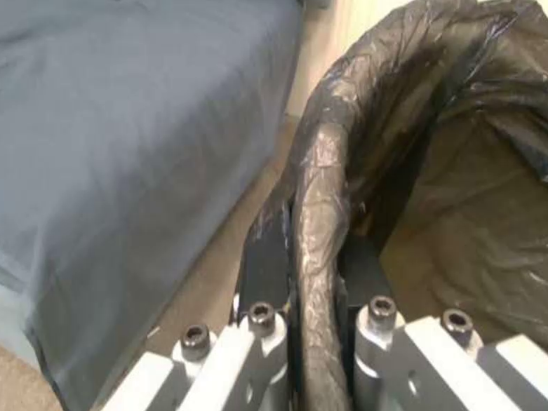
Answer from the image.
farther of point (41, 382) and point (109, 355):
point (41, 382)
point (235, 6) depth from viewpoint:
688 millimeters
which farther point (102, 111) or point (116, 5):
point (116, 5)
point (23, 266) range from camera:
287 millimeters
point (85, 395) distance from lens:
370 millimeters
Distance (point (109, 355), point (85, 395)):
37 millimeters
